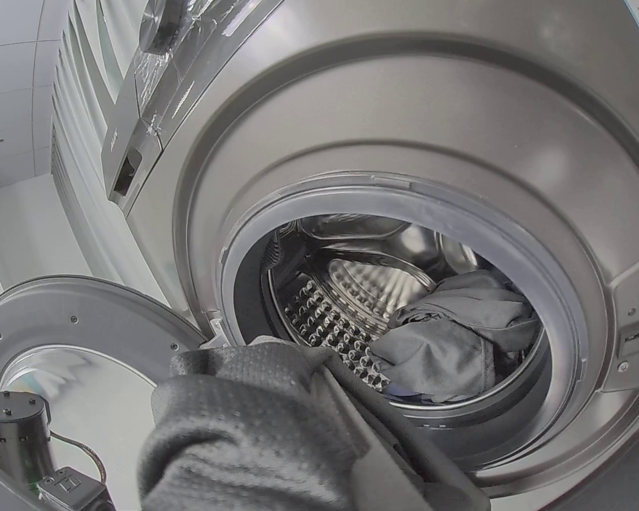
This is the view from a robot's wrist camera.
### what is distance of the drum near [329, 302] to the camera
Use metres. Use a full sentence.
The camera depth at the drum near [329, 302] is 0.549 m.

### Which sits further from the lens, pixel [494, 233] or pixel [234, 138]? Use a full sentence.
Depth comparison of pixel [234, 138] and pixel [494, 233]: the farther is pixel [234, 138].

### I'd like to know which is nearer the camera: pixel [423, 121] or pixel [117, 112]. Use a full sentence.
Of pixel [423, 121] and pixel [117, 112], the one in front from the camera's view is pixel [423, 121].

